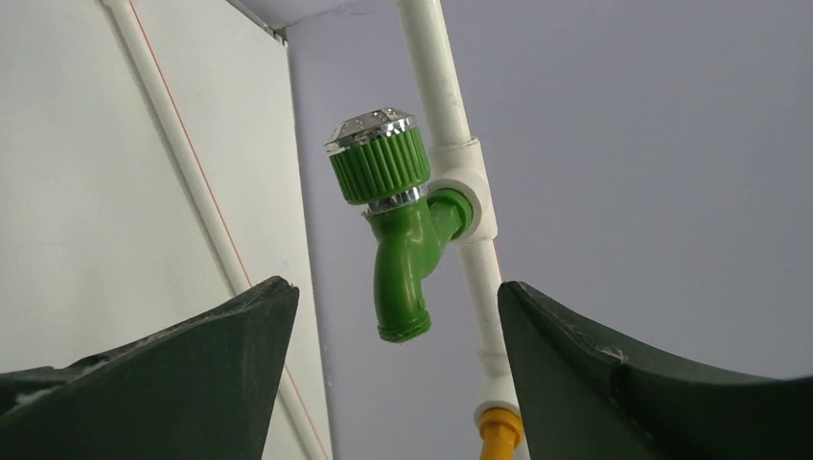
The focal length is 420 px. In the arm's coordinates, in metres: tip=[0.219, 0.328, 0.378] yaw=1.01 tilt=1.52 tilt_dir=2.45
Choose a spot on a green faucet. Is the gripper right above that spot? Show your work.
Green faucet: pixel (419, 219)
Spot straight below the gripper: (396, 278)
Gap right in the picture ≈ 0.005 m
Gap up in the picture ≈ 0.027 m
Picture right, in the arm's axes = (cos(yaw), sin(yaw)) = (cos(1.01), sin(1.01)) = (0.532, 0.847)
Picture up, in the arm's axes = (-sin(yaw), cos(yaw)) = (-0.847, 0.532)
Move = gap right · picture right + gap up · picture up = 0.005 · (0.532, 0.847) + 0.027 · (-0.847, 0.532) = (-0.020, 0.019) m
Target = tip + move = (0.219, 0.328) + (-0.020, 0.019) = (0.199, 0.347) m
Distance to move = √((-0.020)² + 0.019²) = 0.028 m
Lined up (within 0.02 m)? 0.028 ≥ 0.02, so no
